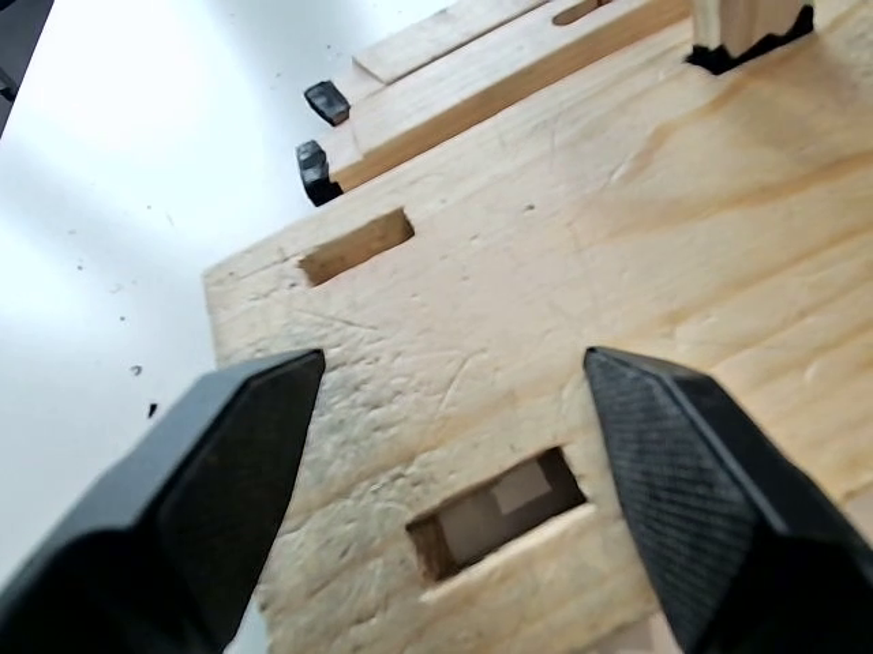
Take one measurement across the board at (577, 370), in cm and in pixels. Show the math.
True size ≈ 14.1 cm
Endpoints: (530, 98), (622, 624)
Size in pixels = √((622 - 530)² + (624 - 98)²) = 534 px
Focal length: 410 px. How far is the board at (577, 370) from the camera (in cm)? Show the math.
Distance = focal length × true size / size in pixels = 410 × 14.1 / 534 = 10.8 cm
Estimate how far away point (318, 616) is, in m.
0.085
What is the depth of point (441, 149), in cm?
13.2
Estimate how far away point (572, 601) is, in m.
0.079
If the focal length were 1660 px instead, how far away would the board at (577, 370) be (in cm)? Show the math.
Distance = focal length × true size / size in pixels = 1660 × 14.1 / 534 = 43.8 cm
